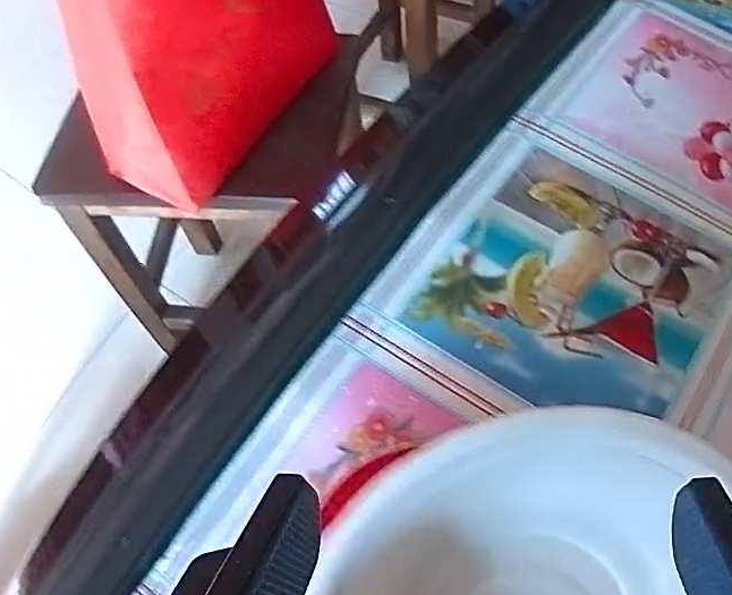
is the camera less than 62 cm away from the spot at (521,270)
yes
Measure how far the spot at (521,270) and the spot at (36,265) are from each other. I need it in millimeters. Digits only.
1193
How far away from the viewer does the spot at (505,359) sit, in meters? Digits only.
0.292
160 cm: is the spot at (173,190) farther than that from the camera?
no
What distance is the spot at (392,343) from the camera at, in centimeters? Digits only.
30.0
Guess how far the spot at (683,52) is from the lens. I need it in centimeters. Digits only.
37.8
